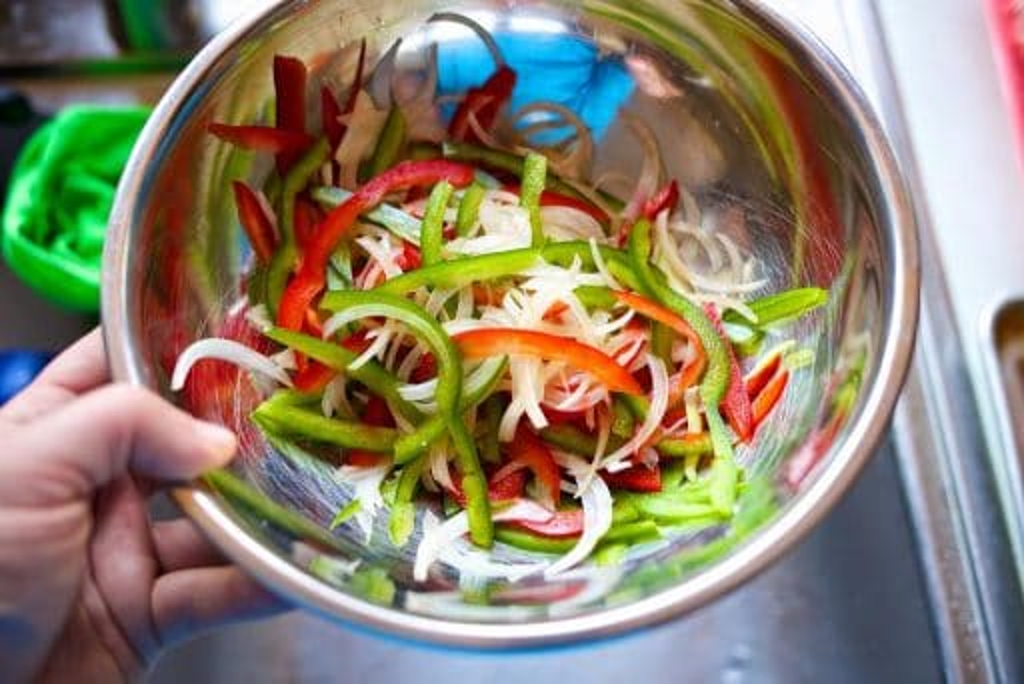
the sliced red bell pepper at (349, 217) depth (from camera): 56.2 centimetres.
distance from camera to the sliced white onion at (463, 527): 53.4 centimetres.
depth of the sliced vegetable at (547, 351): 53.6 centimetres.
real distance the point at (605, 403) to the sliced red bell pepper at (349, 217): 10.4 centimetres.
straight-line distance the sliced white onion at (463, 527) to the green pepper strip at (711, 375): 9.2 centimetres.
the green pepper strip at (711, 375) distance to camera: 54.6 centimetres.
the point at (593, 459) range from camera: 54.9 centimetres.
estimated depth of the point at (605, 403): 54.7 centimetres.
